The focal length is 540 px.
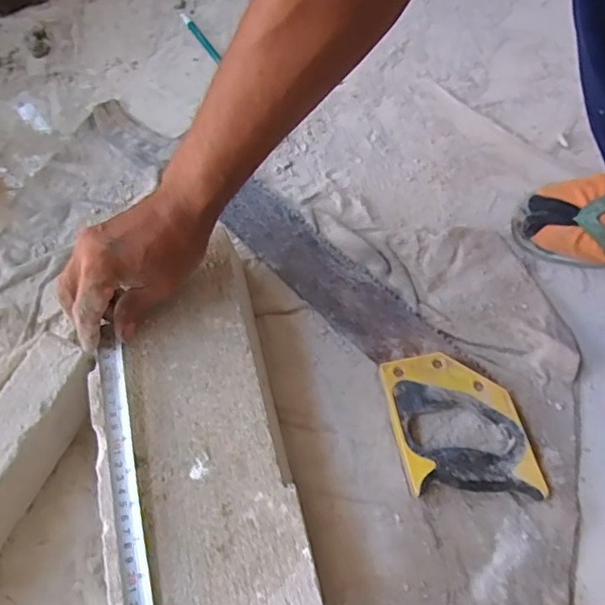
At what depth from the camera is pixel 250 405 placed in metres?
0.444

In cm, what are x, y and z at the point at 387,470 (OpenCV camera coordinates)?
(7.7, 15.3, 48.9)

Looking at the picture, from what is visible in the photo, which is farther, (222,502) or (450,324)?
(450,324)

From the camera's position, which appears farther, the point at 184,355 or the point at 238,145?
the point at 184,355

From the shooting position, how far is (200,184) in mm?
387

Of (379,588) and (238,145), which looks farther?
(379,588)

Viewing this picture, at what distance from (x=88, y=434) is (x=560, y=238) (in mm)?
501

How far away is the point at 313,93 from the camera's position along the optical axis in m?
0.373

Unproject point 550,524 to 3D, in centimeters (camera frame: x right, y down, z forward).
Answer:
(21.5, 19.2, 46.4)

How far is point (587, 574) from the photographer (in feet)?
1.490

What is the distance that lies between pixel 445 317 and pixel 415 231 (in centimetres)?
10.2

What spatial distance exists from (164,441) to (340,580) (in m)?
0.192

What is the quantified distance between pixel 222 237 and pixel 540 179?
363mm

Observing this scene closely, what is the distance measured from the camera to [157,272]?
415 mm

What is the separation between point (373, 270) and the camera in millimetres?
557

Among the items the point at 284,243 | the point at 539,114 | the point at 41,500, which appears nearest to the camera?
the point at 41,500

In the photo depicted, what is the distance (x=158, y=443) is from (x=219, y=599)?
0.124 m

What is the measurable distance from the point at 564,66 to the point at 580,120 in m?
0.085

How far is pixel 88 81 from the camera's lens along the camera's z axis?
2.235 feet

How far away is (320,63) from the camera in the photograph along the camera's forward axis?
13.81 inches

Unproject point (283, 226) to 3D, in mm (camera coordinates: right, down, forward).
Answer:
(-20, -82, 580)

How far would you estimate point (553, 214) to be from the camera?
0.551 meters

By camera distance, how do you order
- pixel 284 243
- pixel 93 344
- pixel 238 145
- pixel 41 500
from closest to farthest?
pixel 238 145, pixel 93 344, pixel 41 500, pixel 284 243
